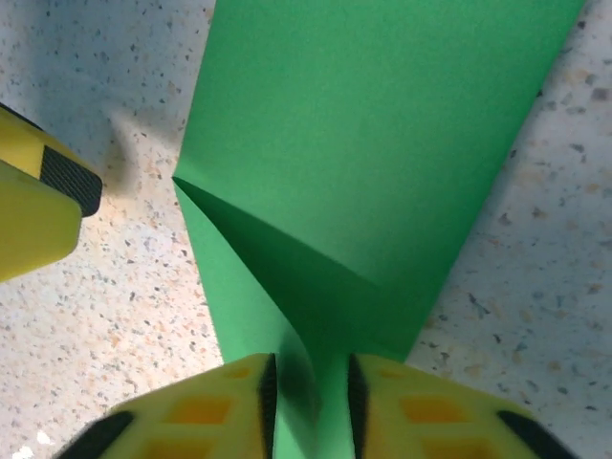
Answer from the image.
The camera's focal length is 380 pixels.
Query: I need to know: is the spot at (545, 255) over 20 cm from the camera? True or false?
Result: false
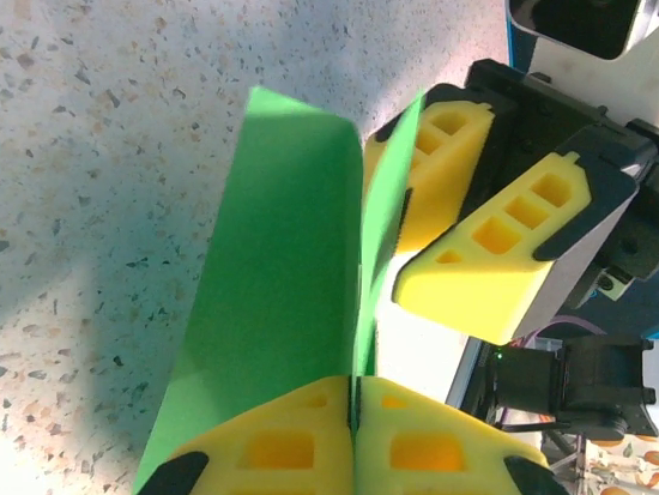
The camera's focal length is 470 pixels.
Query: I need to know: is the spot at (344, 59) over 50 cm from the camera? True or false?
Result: false
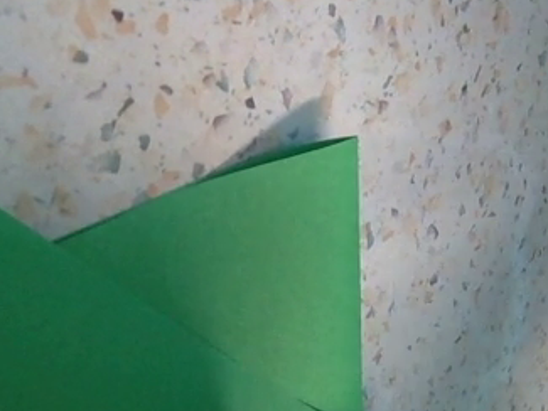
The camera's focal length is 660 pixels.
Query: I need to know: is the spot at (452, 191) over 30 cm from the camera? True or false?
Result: false
